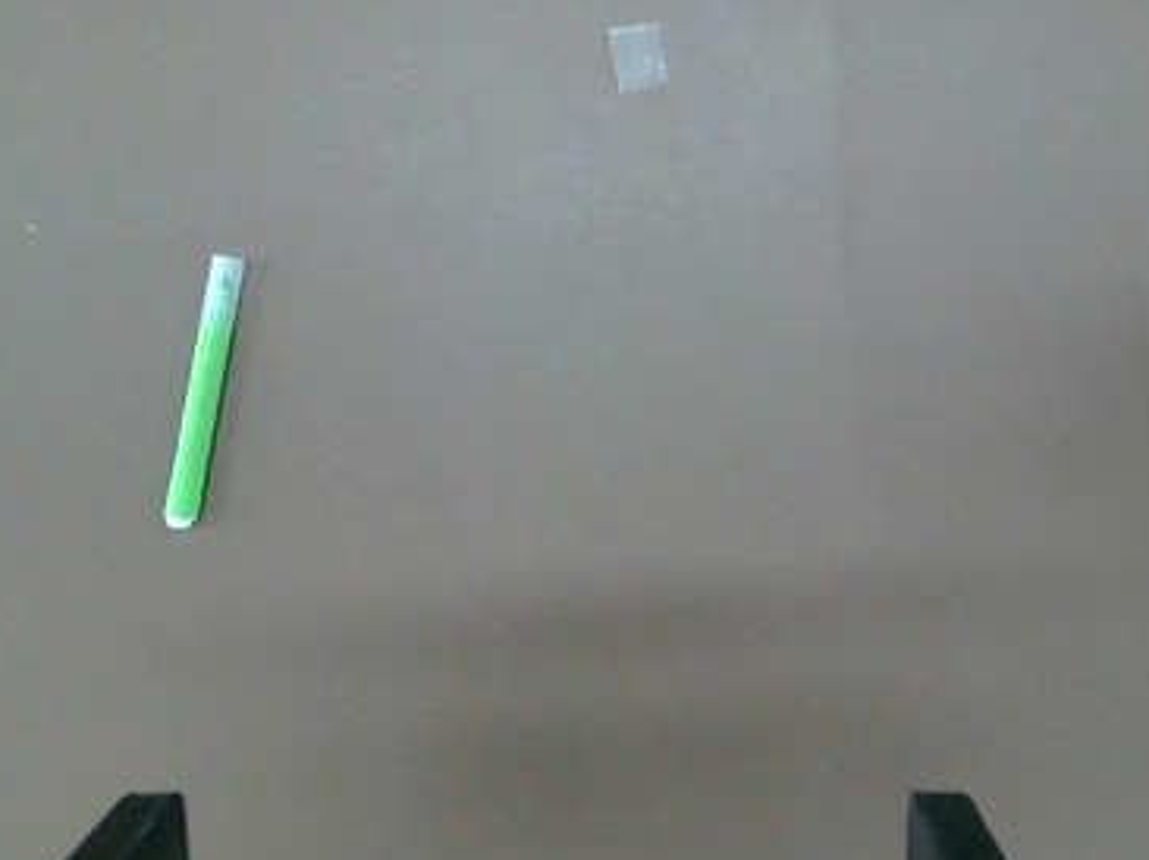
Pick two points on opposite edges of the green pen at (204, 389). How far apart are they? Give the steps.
True size ≈ 13.1 cm
Endpoints: (179, 529), (229, 258)
Size in pixels = √((229 − 179)² + (529 − 258)²) = 276 px
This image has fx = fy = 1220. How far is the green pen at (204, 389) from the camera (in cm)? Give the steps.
Distance = focal length × true size / size in pixels = 1220 × 13.1 / 276 = 57.9 cm
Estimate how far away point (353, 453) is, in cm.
58.0
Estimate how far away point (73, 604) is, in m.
0.586
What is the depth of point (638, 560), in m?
0.578
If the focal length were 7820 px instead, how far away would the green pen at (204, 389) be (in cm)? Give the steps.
Distance = focal length × true size / size in pixels = 7820 × 13.1 / 276 = 371.2 cm
